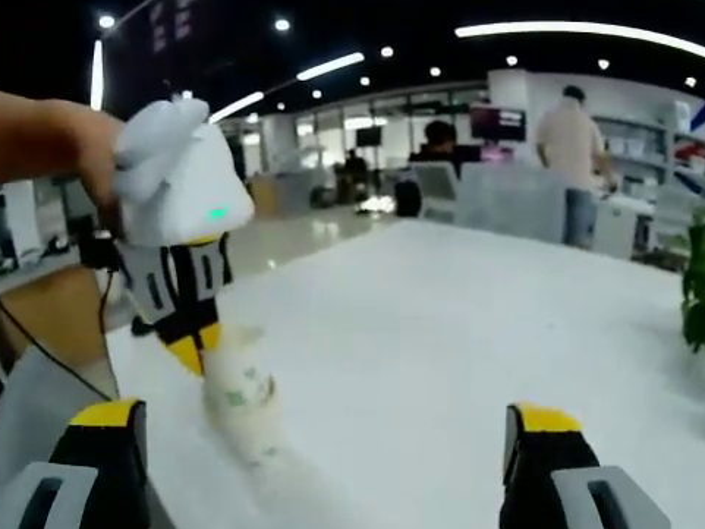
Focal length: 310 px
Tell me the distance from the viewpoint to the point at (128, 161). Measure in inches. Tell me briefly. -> About 4.0 in from the camera.
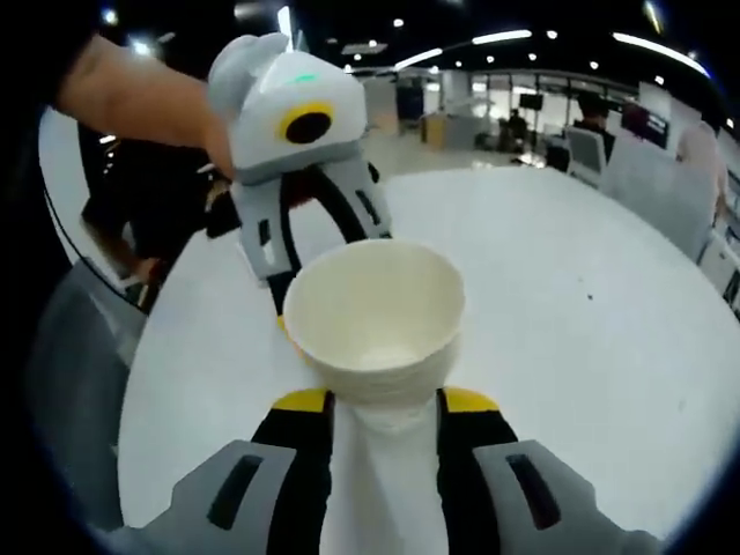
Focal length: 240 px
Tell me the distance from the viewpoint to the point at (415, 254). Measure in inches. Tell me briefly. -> About 4.5 in from the camera.
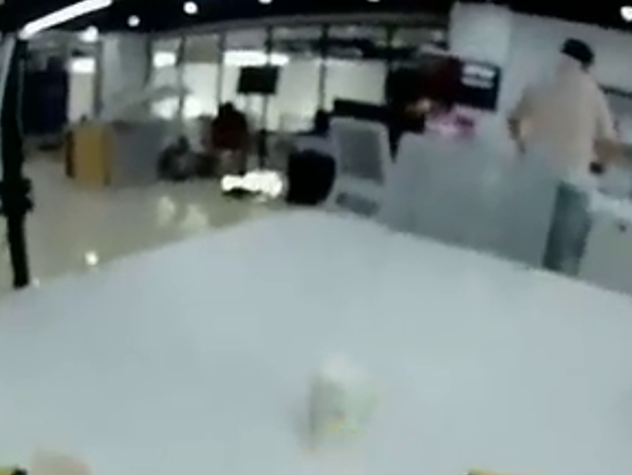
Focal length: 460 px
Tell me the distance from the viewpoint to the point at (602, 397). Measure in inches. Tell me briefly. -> About 19.5 in from the camera.
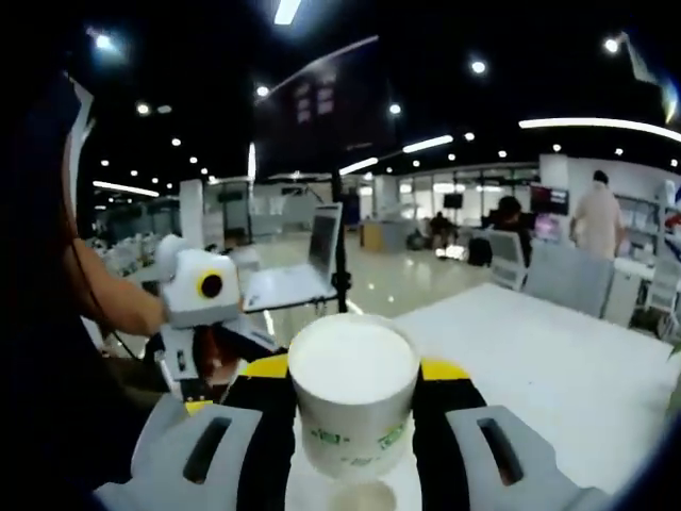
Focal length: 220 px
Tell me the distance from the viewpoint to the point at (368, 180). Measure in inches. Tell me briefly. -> About 240.3 in from the camera.
